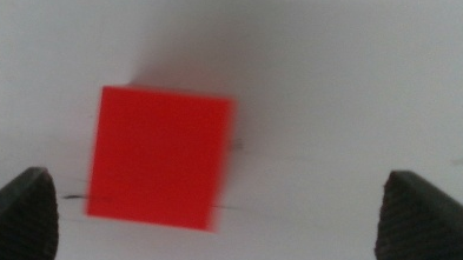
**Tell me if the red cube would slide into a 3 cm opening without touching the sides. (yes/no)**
no

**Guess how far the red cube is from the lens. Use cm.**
19.4

